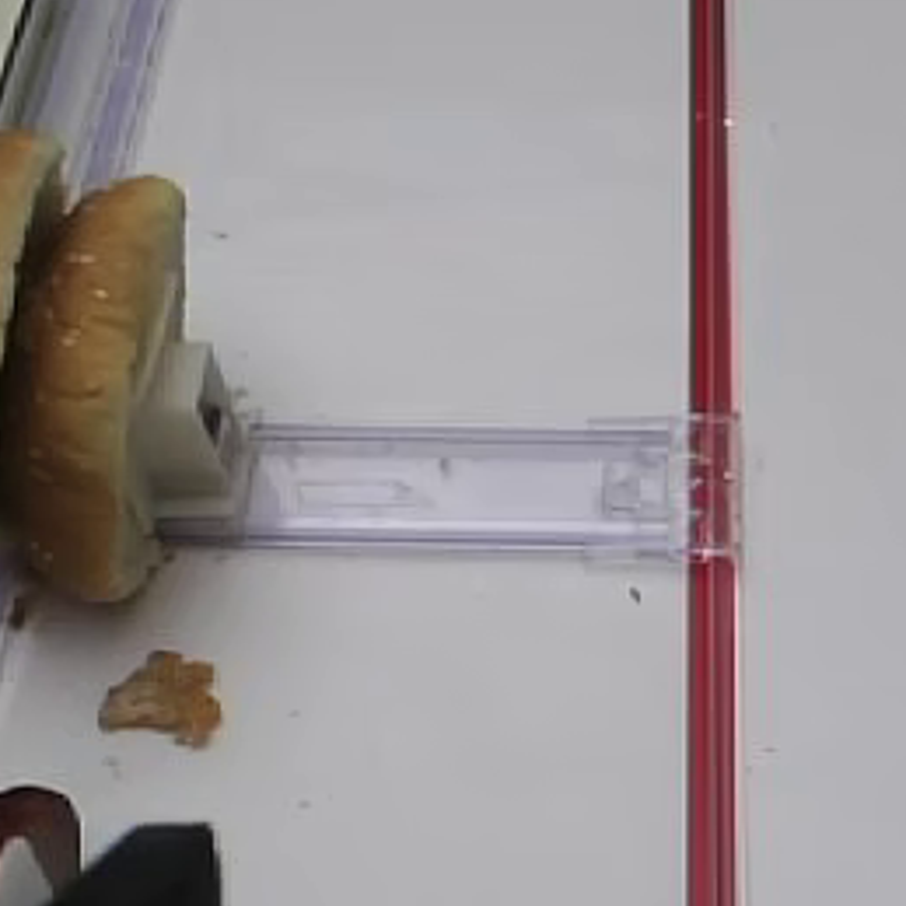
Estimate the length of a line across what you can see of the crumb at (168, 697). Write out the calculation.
Physical span ~ 2.4 cm
Edge pixels: (115, 686), (221, 708)
Span in the image = sqrt((221 - 115)**2 + (708 - 686)**2) = 108 px
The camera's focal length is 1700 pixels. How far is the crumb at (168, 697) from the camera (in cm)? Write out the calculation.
Depth = focal length * physical span / span in the image = 1700 * 2.4 / 108 = 37.8 cm
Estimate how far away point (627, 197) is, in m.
0.46
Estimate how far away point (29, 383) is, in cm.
33.0
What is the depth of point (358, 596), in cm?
38.6
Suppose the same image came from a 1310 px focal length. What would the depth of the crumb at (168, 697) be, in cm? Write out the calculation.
Depth = focal length * physical span / span in the image = 1310 * 2.4 / 108 = 29.1 cm
